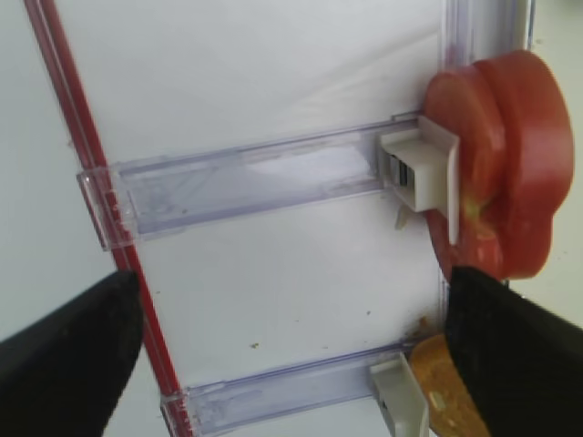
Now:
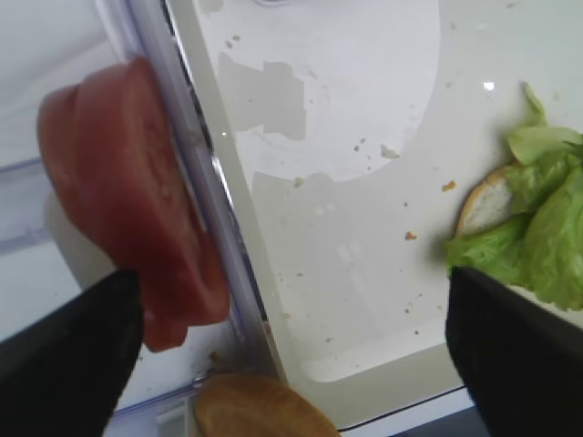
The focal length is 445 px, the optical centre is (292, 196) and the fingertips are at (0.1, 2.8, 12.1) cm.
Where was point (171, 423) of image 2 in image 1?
[386, 374]
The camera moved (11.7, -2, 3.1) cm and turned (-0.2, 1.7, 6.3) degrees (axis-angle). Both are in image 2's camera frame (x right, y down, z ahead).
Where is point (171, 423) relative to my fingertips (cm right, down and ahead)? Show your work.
Match in image 1: (386, 374)
Lens distortion: small
Without the rotation = (386, 374) rotated by (0.2, -1.7, -6.3) degrees = (391, 360)
Shift in x = 391 - 171 = 220 px
Pixels from centre = 391 - 292 = 99 px
Depth = (focal length · move right - pixels from centre · move ahead) / shift = (445 · 11.7 - 99 · 3.1) / 220 = (5206.5 - 306.9) / 220 = 4899.6 / 220 = 22.3 cm
Right of the camera ≈ -6.0 cm
Down from the camera ≈ 11.2 cm
From the fingertips = (right, down, depth) - fingertips = (-6.0, 11.2, 22.3) - (0.1, 2.8, 12.1) = (-6.1, 8.4, 10.2) cm
Would the fingertips close on that exact spot? no
